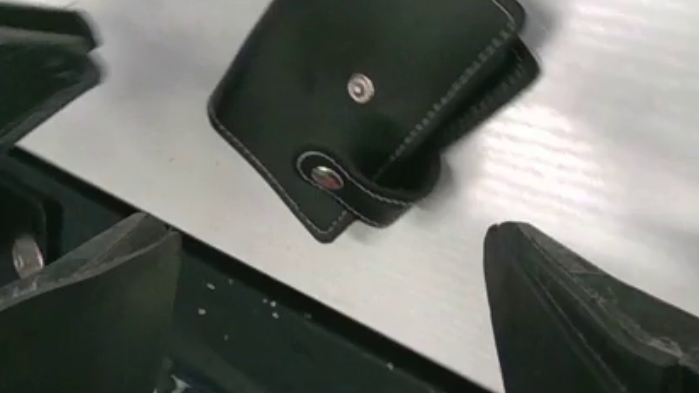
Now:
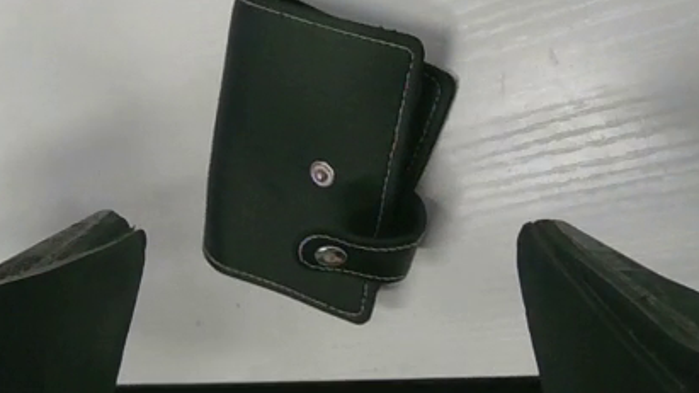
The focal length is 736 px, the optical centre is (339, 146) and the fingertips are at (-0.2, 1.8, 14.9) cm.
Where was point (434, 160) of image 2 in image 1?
[474, 134]
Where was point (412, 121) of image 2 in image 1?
[476, 87]
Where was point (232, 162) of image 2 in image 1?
[278, 31]
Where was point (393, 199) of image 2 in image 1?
[413, 150]
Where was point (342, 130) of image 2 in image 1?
[401, 58]
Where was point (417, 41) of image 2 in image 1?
[522, 13]
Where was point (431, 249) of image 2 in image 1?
[426, 212]
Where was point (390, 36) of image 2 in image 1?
out of view
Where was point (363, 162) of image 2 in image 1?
[404, 99]
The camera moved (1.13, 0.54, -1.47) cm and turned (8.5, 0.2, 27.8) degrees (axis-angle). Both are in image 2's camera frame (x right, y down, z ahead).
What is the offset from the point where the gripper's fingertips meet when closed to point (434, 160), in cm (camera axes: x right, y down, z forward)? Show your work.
In image 1: (474, 134)
Lens distortion: small
With the camera's turn undone = (474, 134) rotated by (-8.5, -0.2, -27.8) degrees = (477, 178)
Disparity in x = 477 - 434 = 43 px
Pixels from centre = 477 - 339 = 138 px
Depth = (focal length * move right - pixels from centre * move ahead) / disparity = (736 * 1.13 - 138 * (-1.47)) / 43 = (831.68 - (-202.86)) / 43 = 1034.54 / 43 = 24.1 cm
Right of the camera = (x - centre x) * depth / focal length = (434 - 339) * 24.1 / 736 = 3.1 cm
Down from the camera = (y - centre y) * depth / focal length = (160 - 146) * 24.1 / 736 = 0.5 cm
From the fingertips = (right, down, depth) - fingertips = (3.1, 0.5, 24.1) - (-0.2, 1.8, 14.9) = (3.3, -1.3, 9.2) cm
Between the fingers? no
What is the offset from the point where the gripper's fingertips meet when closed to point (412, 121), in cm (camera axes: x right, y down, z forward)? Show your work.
In image 1: (476, 87)
Lens distortion: small
With the camera's turn undone = (476, 87) rotated by (-8.5, -0.2, -27.8) degrees = (455, 136)
Disparity in x = 455 - 412 = 43 px
Pixels from centre = 455 - 339 = 116 px
Depth = (focal length * move right - pixels from centre * move ahead) / disparity = (736 * 1.13 - 116 * (-1.47)) / 43 = (831.68 - (-170.52)) / 43 = 1002.2 / 43 = 23.3 cm
Right of the camera = (x - centre x) * depth / focal length = (412 - 339) * 23.3 / 736 = 2.3 cm
Down from the camera = (y - centre y) * depth / focal length = (121 - 146) * 23.3 / 736 = -0.8 cm
From the fingertips = (right, down, depth) - fingertips = (2.3, -0.8, 23.3) - (-0.2, 1.8, 14.9) = (2.5, -2.6, 8.4) cm
Between the fingers? no
